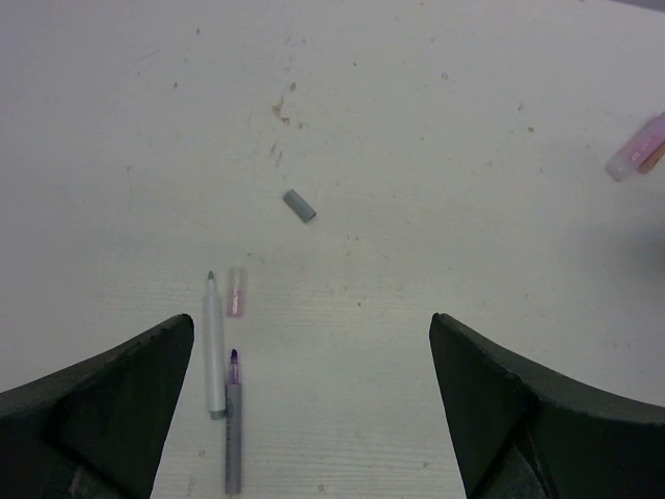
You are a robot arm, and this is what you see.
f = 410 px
The translucent pen cap at (236, 288) is on the left or the right of the end effector? Tell me briefly. Easy: left.
Give the along-axis distance from the fingertip plane to the translucent pen cap at (236, 288). [centimetres] A rough figure will do. Tell me briefly. Still 12 cm.
